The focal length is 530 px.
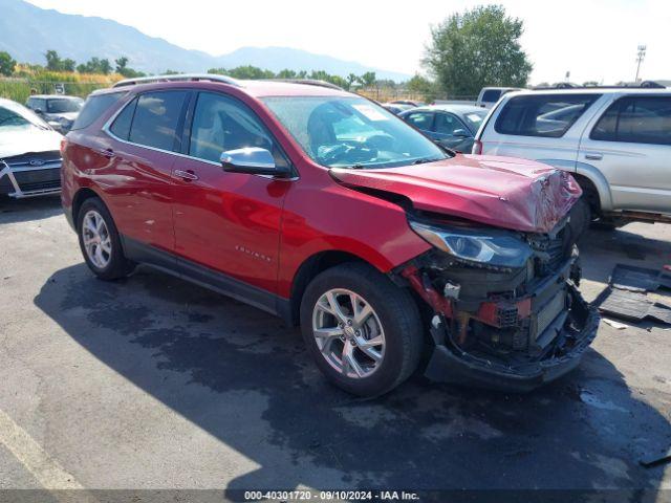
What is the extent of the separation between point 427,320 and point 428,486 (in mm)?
912

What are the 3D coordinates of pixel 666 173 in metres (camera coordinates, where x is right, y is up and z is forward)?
(3.71, 0.88, 5.91)

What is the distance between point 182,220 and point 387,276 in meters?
1.91

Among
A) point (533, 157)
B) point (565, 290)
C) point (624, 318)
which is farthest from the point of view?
point (533, 157)

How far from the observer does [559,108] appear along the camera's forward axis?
6.64 m

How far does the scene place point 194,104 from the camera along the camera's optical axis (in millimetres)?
4176

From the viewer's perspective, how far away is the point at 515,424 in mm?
3031

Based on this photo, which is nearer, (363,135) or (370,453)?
(370,453)

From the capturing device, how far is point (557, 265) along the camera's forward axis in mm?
3432

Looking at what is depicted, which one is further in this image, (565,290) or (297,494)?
(565,290)

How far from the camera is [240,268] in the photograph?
12.4 feet

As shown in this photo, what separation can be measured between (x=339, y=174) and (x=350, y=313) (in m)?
0.86

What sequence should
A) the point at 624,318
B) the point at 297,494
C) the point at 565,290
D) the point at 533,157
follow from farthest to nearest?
the point at 533,157 → the point at 624,318 → the point at 565,290 → the point at 297,494

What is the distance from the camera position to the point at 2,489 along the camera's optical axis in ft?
8.32

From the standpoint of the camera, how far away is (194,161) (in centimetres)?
402

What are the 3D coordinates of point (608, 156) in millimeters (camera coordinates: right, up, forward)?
(3223, 1120, 6215)

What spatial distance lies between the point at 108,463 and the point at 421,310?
187 cm

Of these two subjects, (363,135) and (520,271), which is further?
(363,135)

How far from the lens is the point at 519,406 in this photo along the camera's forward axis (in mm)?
3219

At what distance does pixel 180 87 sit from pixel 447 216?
267cm

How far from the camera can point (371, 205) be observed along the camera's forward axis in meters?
3.01

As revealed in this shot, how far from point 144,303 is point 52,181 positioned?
16.3ft

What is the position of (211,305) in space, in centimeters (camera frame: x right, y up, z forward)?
(-112, -49, 475)
